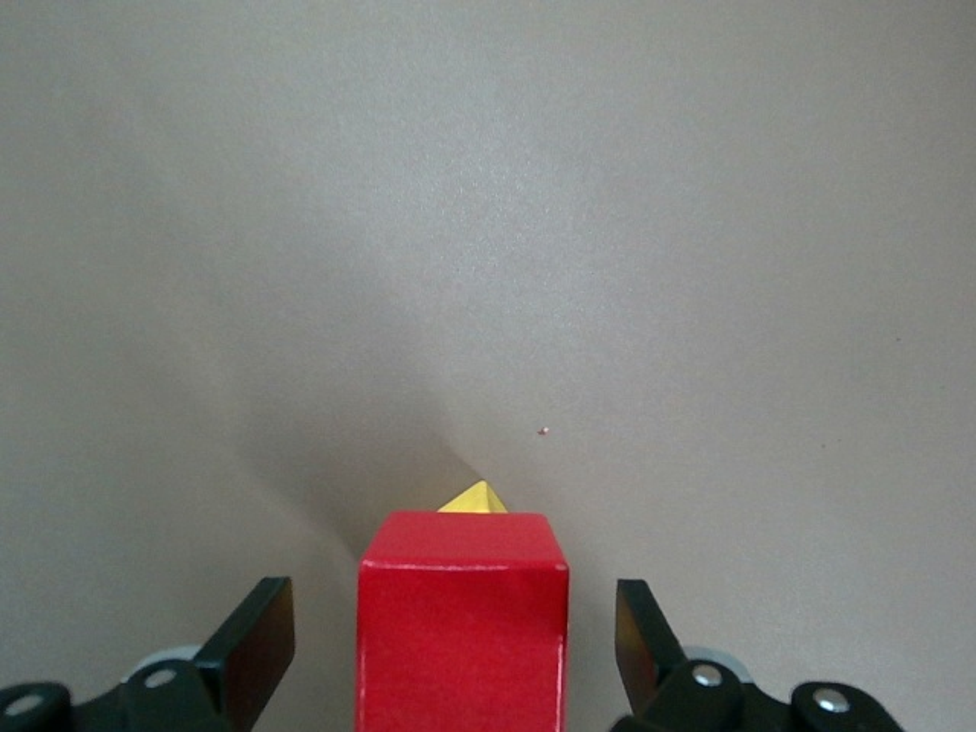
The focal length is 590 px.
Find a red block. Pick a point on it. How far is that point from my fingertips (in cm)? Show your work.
Where the fingertips would meet: at (455, 596), depth ≈ 16.4 cm
Red block: at (462, 590), depth ≈ 13.7 cm
Forward = object depth - fingertip depth = 13.7 - 16.4 = -2.7 cm
Right of the fingertips ≈ 0.3 cm
Down from the fingertips ≈ -1.1 cm
Straight-line distance = √(forward² + right² + down²) = √((-2.7)² + 0.3² + (-1.1)²) = 2.9 cm
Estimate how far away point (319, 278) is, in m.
0.232
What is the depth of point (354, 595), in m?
0.236
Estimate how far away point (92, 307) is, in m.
0.230
